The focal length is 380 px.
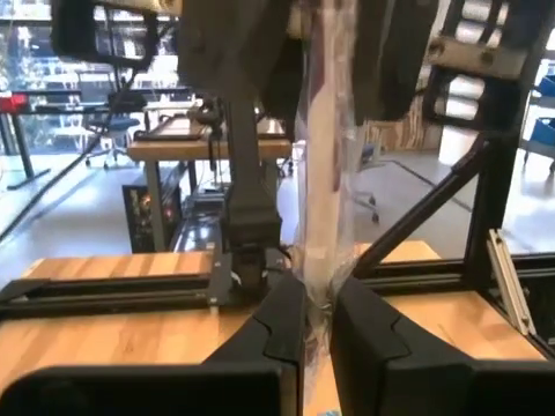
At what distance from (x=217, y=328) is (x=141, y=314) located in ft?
0.393

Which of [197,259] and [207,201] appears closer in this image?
[197,259]

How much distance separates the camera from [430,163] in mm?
4237

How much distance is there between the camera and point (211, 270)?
0.604 m

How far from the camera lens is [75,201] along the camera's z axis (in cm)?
335.7

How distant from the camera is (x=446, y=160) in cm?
420.9

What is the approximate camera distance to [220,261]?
630 millimetres

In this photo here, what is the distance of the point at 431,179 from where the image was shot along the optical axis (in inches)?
146.61

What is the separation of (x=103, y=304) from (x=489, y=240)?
579 mm

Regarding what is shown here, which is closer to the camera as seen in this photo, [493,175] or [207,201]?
[493,175]

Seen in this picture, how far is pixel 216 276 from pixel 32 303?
26.9 cm

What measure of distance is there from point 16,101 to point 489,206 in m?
4.415

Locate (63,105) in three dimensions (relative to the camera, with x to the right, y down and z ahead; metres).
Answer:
(-2.142, -1.022, 3.751)

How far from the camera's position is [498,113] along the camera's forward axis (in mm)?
155

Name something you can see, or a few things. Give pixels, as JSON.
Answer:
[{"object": "clear wrapper", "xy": [317, 184]}]

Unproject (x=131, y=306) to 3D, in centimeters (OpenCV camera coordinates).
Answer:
(-21.5, 14.6, 55.1)

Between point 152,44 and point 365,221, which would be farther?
point 365,221

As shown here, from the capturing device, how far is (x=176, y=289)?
584mm
